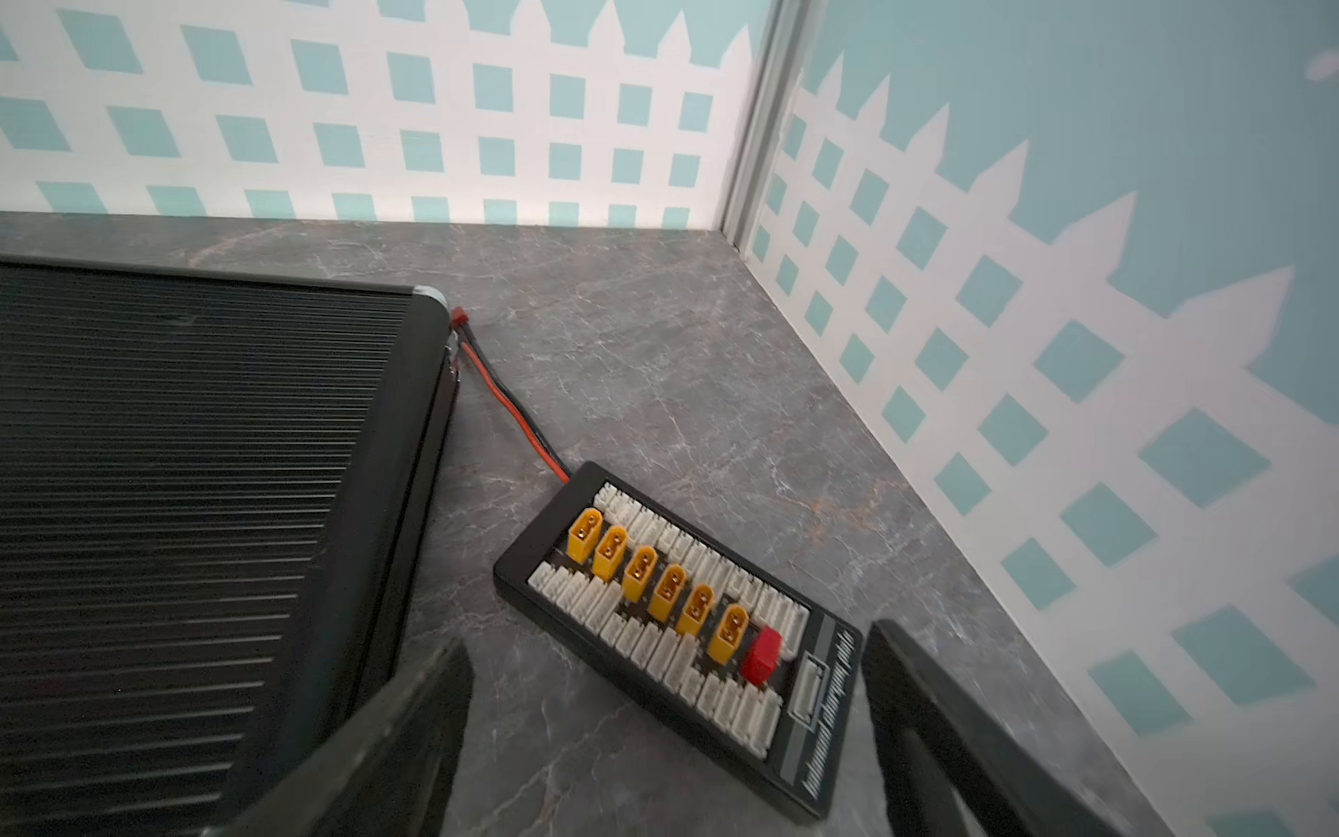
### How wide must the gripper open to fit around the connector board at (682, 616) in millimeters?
69

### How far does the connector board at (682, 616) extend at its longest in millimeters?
143

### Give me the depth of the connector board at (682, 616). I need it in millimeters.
184

